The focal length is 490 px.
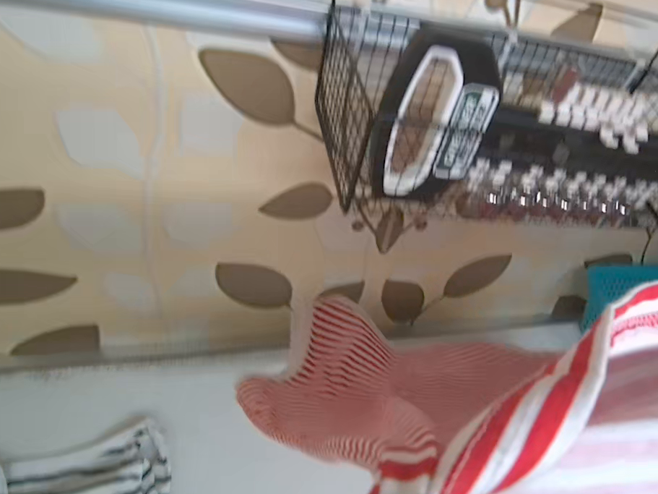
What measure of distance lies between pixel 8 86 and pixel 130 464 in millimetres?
350

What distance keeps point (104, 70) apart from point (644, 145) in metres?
0.47

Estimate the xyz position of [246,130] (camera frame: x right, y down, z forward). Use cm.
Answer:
(-7.9, -10.9, 51.0)

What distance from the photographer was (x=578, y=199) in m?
0.42

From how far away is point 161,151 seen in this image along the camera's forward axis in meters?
0.51

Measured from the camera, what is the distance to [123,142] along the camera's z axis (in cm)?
50.1

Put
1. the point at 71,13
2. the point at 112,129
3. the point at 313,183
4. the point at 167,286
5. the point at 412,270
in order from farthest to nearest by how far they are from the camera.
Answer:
1. the point at 412,270
2. the point at 167,286
3. the point at 313,183
4. the point at 112,129
5. the point at 71,13

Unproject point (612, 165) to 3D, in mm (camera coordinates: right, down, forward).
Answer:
(251, -67, 400)

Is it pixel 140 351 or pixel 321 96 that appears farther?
pixel 140 351

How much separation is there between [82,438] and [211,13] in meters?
0.44

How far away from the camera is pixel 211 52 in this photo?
1.493ft

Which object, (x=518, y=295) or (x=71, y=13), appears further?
(x=518, y=295)

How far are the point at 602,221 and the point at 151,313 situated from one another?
0.54m

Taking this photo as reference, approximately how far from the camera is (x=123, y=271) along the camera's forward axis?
0.60 m

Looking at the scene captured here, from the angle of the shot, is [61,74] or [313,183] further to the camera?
[313,183]

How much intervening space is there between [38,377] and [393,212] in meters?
0.46

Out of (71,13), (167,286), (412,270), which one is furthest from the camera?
(412,270)

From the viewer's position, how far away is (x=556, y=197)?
41.9cm

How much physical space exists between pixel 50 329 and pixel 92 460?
17.2cm

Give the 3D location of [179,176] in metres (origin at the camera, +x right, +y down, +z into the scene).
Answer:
(-0.151, -0.067, 0.534)

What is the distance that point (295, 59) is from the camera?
469 millimetres

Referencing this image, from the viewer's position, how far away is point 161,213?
0.56 metres

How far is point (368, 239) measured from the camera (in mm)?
637
